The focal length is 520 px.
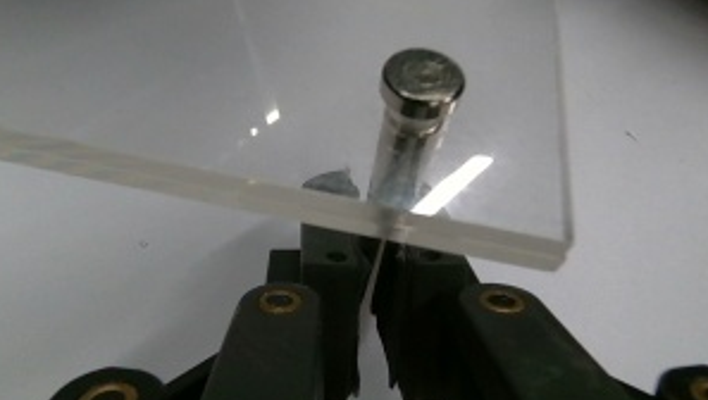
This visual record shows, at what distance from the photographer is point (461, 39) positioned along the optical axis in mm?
178

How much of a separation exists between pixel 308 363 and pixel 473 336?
2.3 cm

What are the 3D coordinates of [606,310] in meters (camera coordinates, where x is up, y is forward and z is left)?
(-0.028, 0.133, -0.064)

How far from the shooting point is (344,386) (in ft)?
0.254

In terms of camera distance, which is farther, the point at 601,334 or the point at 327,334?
the point at 601,334

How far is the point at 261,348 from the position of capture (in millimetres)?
61

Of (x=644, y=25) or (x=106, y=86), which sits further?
(x=644, y=25)

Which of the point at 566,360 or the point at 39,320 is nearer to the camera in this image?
the point at 566,360

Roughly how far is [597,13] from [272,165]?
0.155 m

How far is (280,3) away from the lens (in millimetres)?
161

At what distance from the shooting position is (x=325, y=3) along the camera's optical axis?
168mm

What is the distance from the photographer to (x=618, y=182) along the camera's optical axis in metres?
0.160

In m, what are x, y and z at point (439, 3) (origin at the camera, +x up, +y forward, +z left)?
(0.068, 0.186, -0.030)

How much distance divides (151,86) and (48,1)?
39 mm

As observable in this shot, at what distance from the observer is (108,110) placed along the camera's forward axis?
0.402 ft

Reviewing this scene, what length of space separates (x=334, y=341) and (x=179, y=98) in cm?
8.2

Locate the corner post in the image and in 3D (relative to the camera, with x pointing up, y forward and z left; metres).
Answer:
(423,82), at (0.018, 0.081, -0.010)

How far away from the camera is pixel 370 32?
0.547 ft
